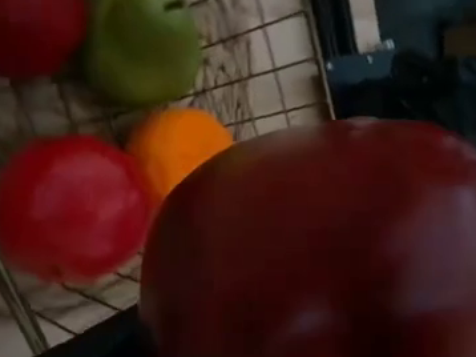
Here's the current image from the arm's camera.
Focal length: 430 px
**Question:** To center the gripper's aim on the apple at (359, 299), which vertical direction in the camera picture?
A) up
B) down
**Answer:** A

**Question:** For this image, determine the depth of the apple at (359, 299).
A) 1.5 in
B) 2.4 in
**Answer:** B

